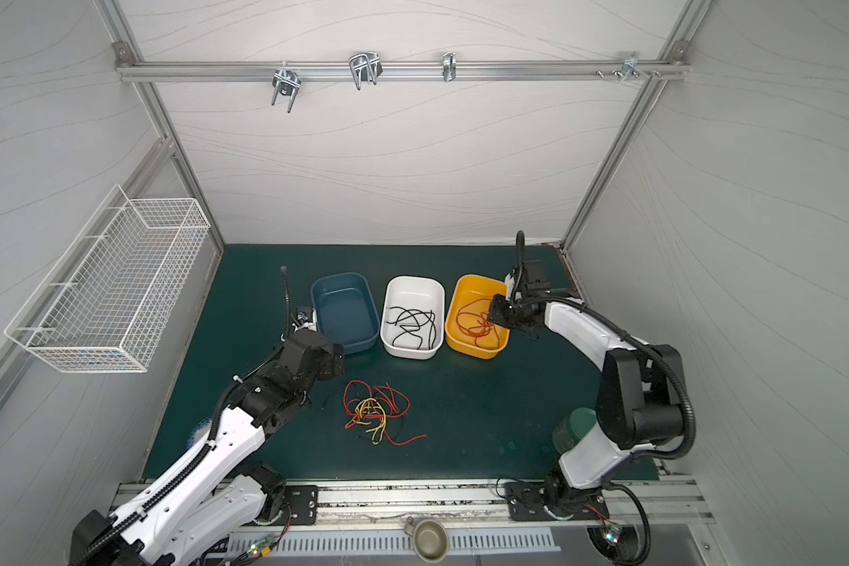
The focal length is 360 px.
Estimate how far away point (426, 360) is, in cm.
96.2
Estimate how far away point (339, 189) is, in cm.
109.5
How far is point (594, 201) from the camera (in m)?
1.111
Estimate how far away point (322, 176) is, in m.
1.071
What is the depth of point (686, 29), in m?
0.770
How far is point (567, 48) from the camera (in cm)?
81.4
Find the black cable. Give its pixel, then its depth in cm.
(410, 321), 104.2 cm
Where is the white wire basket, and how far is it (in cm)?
(111, 299), 69.7 cm
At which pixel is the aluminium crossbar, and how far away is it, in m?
(383, 69), 0.793 m
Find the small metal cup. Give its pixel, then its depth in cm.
(431, 539), 70.4 cm
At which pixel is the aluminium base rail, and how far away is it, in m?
(532, 502), 0.747 m
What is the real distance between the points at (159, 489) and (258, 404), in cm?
14.6
